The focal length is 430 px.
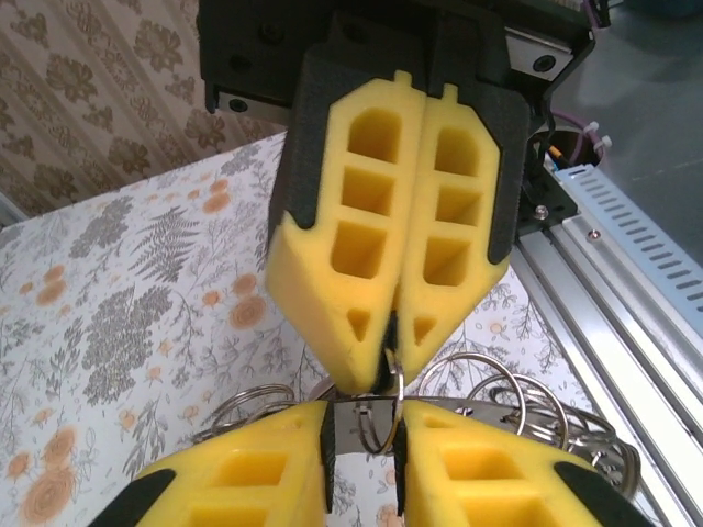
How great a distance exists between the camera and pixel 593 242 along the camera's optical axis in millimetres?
378

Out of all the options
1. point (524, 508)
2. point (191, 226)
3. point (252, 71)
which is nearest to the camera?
point (524, 508)

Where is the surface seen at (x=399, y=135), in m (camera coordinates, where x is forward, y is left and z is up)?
(0.090, -0.009, 0.027)

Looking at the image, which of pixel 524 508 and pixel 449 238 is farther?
pixel 449 238

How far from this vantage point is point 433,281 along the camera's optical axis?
103 millimetres

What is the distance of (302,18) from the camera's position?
10.0 cm

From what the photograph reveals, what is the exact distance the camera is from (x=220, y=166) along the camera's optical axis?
652 mm

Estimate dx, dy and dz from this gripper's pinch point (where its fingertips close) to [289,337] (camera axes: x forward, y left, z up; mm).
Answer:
(304, 63, -34)

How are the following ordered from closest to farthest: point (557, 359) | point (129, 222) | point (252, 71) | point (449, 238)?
1. point (449, 238)
2. point (252, 71)
3. point (557, 359)
4. point (129, 222)

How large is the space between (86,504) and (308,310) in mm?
371

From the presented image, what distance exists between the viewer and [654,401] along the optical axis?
0.923 ft

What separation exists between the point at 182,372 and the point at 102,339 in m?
0.129

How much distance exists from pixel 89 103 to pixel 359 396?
743 millimetres

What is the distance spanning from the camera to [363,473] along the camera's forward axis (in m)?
0.299

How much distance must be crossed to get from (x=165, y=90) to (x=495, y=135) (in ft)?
2.258

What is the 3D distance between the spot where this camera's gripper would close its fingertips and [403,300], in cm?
2.9

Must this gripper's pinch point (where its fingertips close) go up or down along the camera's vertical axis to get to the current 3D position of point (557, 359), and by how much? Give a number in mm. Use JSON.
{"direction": "down", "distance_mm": 37}

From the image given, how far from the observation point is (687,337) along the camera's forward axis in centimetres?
30.3

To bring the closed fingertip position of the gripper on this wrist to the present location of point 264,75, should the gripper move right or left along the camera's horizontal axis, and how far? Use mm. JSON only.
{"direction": "left", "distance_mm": 27}

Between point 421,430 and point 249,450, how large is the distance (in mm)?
30

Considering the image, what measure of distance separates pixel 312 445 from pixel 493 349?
288mm

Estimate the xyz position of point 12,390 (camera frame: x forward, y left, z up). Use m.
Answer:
(0.447, 0.362, -0.133)

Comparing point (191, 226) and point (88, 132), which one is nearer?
point (191, 226)

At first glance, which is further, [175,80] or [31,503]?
[175,80]

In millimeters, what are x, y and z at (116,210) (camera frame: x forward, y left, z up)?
(647, 363, 82)

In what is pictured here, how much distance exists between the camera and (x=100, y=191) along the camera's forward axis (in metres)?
0.757

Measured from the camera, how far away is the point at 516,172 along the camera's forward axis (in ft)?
0.321
